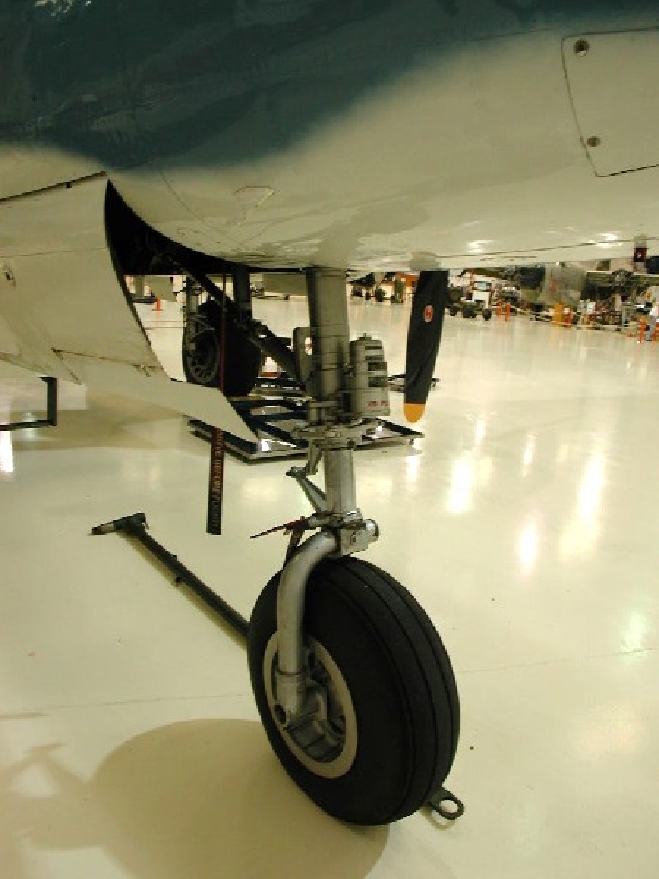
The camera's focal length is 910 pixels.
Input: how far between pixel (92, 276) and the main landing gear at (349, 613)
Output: 88.5 centimeters
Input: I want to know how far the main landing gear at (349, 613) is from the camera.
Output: 198.3 centimeters
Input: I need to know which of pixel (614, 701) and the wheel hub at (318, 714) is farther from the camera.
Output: pixel (614, 701)
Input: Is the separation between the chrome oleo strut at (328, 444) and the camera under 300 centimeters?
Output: yep
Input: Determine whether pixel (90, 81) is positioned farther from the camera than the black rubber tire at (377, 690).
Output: nope
